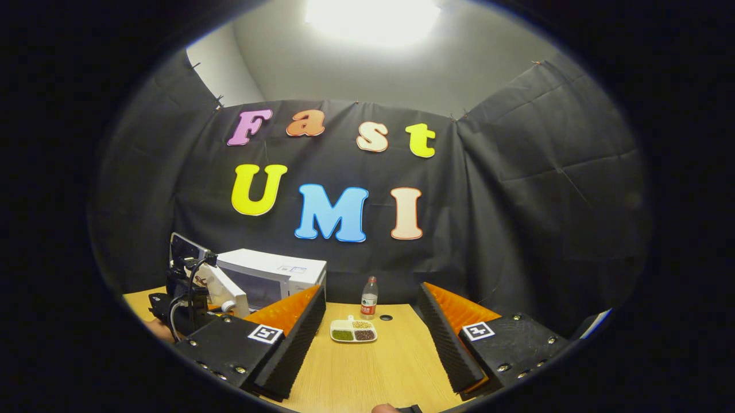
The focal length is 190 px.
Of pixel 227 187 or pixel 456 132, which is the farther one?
pixel 456 132

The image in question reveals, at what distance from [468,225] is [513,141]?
0.544 meters

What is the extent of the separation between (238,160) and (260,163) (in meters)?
0.164

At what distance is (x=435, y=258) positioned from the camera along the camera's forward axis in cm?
87.1

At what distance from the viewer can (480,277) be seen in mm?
715

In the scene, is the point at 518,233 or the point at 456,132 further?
the point at 456,132

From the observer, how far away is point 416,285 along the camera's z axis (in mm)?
841

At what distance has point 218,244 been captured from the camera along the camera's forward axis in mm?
731

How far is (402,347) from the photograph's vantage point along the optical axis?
0.432m

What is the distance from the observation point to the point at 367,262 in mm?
843

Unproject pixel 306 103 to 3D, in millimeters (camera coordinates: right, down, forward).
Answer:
(-412, -790, 959)

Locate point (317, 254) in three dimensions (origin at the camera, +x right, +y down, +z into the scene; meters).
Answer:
(-0.247, 0.236, 0.819)

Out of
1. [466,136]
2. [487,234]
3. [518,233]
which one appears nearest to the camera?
[518,233]

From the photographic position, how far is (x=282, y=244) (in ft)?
2.622

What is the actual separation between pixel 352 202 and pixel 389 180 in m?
0.225

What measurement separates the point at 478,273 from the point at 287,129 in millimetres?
1346

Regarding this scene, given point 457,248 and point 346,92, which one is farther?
point 346,92

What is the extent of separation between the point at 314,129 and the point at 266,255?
80.1 cm

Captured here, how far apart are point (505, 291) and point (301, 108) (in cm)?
159.6

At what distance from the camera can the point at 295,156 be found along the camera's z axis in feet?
2.892

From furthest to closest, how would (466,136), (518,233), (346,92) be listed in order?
(346,92), (466,136), (518,233)

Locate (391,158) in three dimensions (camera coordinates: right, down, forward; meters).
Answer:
(0.114, -0.322, 0.955)

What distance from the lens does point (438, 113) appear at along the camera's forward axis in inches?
43.52
